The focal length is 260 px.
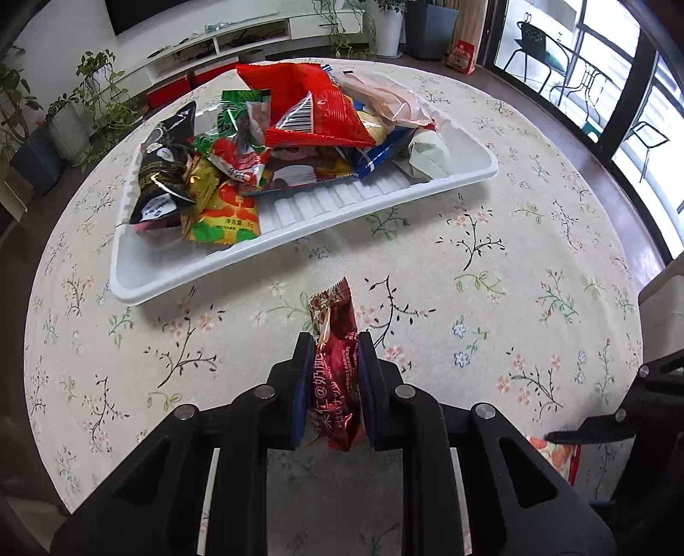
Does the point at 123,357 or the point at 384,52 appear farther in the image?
the point at 384,52

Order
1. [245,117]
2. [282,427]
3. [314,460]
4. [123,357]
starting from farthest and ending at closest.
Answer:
[245,117]
[123,357]
[314,460]
[282,427]

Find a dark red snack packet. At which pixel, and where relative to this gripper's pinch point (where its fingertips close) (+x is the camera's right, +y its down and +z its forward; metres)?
[337,364], offset (0.002, -0.001, -0.035)

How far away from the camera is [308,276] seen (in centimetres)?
13.1

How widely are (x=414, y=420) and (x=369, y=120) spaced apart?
0.549ft

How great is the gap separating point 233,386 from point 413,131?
0.594ft

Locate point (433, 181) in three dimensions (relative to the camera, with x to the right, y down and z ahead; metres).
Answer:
(0.056, -0.052, 0.135)

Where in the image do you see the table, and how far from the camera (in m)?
(513, 256), 0.135 m

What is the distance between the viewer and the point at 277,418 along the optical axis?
0.07m

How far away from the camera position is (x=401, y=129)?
0.509ft

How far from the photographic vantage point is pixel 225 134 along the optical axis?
0.447 ft

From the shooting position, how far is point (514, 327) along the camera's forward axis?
0.11m

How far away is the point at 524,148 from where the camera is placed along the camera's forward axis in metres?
0.19

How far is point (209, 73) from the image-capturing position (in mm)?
1307

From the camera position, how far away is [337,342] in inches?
3.91

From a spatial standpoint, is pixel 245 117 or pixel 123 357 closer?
pixel 123 357

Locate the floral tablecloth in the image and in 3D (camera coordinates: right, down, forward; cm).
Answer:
[491,299], at (8.4, 1.3, 12.3)

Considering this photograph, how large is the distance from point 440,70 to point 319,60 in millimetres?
1879

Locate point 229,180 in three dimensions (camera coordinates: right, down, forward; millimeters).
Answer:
(-64, -57, 146)

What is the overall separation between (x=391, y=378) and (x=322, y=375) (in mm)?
25

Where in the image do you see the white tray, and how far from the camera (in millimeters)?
(299, 231), 122 millimeters
